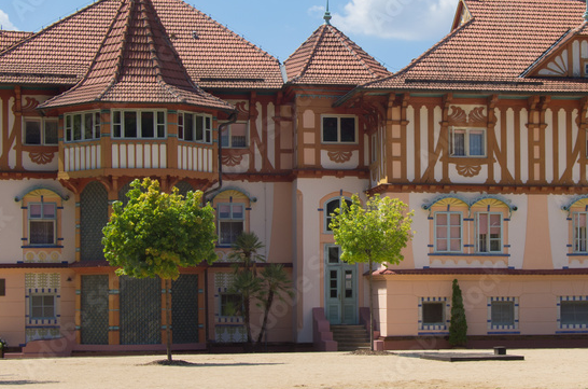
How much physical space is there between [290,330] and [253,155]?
6460 mm

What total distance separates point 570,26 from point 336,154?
32.8ft

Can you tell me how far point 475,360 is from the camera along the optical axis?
1133 inches

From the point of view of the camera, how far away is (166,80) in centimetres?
3652

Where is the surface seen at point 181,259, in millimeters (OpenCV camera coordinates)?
(-3020, 1731, 29230)

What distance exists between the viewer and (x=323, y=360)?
30.2m

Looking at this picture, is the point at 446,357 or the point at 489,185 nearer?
the point at 446,357

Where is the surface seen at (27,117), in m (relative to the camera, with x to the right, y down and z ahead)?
(-9.32, -2.69, 38.07)

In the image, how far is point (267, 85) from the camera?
127 feet

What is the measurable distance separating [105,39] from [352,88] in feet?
29.3

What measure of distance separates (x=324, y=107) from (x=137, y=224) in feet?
38.0

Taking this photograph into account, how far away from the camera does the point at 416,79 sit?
35445 mm

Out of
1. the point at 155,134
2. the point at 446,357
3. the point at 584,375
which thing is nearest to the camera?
the point at 584,375

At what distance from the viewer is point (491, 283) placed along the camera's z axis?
118 ft

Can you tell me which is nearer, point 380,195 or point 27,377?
point 27,377

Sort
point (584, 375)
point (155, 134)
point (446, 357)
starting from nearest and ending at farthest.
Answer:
point (584, 375) < point (446, 357) < point (155, 134)

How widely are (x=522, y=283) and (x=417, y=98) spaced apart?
284 inches

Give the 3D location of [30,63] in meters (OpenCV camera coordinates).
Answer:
(-9.31, -4.67, 38.37)

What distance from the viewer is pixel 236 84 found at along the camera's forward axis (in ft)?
127

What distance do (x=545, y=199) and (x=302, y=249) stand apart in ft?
28.5

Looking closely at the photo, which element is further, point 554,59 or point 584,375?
point 554,59

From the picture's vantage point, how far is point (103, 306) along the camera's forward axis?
37.0 m

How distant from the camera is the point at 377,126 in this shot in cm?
3723
